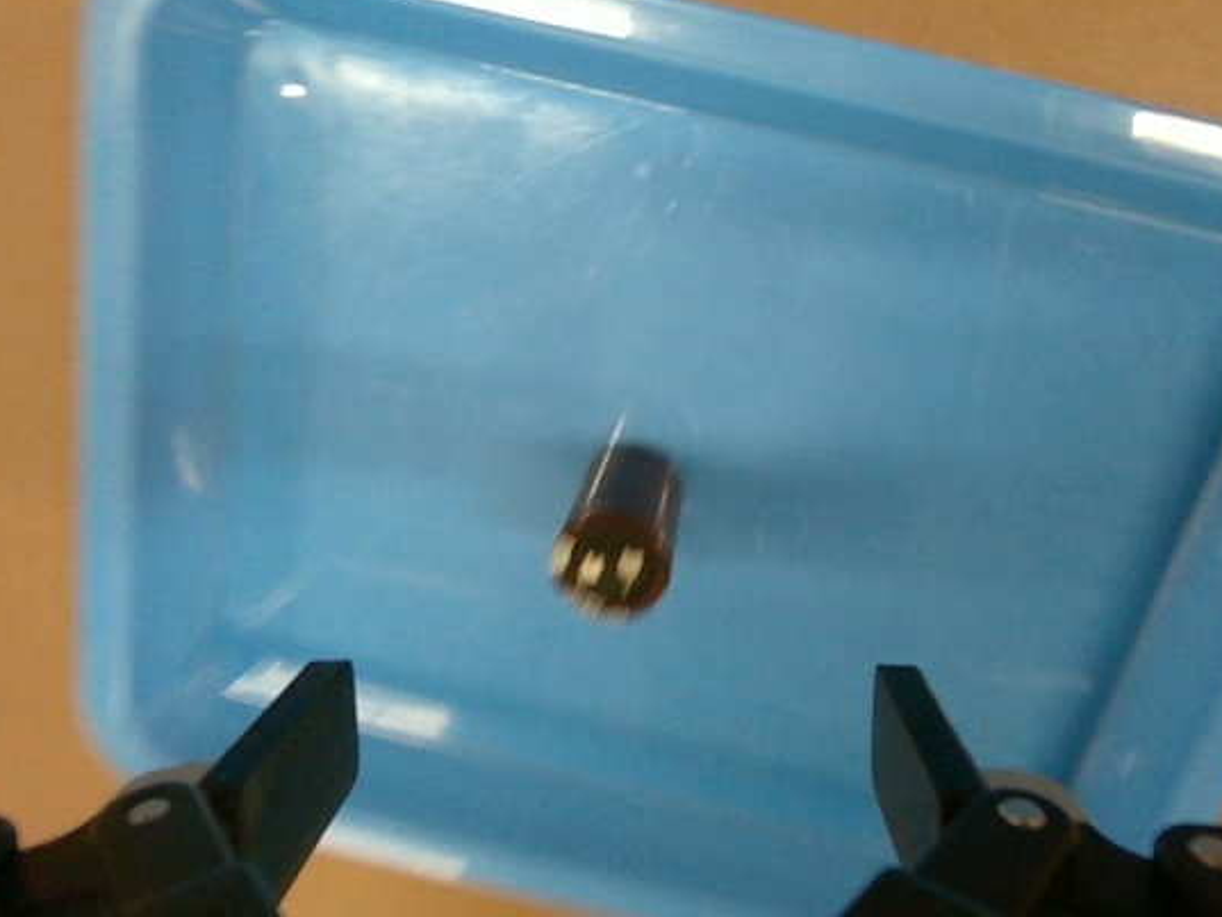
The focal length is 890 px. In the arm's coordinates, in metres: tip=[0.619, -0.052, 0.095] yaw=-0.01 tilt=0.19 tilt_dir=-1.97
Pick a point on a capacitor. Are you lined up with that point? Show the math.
Capacitor: at (615, 526)
Where the gripper would land: (643, 575)
Error right in the image ≈ -0.006 m
Error up in the image ≈ 0.012 m
Image right, in the arm's axes = (cos(yaw), sin(yaw)) = (cos(-0.01), sin(-0.01)) = (1.000, -0.010)
Image up, in the arm's axes = (-sin(yaw), cos(yaw)) = (0.010, 1.000)
Move = error right · image right + error up · image up = -0.006 · (1.000, -0.010) + 0.012 · (0.010, 1.000) = (-0.006, 0.012) m
Target = tip + move = (0.619, -0.052) + (-0.006, 0.012) = (0.613, -0.040) m
Distance to move = √((-0.006)² + 0.012²) = 0.013 m
Lined up (within 0.02 m)? 0.013 < 0.02, so yes
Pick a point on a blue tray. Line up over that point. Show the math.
Blue tray: at (387, 278)
Where the gripper would land: (643, 575)
Error right in the image ≈ -0.075 m
Error up in the image ≈ 0.067 m
Image right, in the arm's axes = (cos(yaw), sin(yaw)) = (cos(-0.01), sin(-0.01)) = (1.000, -0.010)
Image up, in the arm's axes = (-sin(yaw), cos(yaw)) = (0.010, 1.000)
Move = error right · image right + error up · image up = -0.075 · (1.000, -0.010) + 0.067 · (0.010, 1.000) = (-0.074, 0.068) m
Target = tip + move = (0.619, -0.052) + (-0.074, 0.068) = (0.545, 0.016) m
Distance to move = √((-0.074)² + 0.068²) = 0.100 m
Lined up already (within 0.02 m)? 0.100 ≥ 0.02, so no
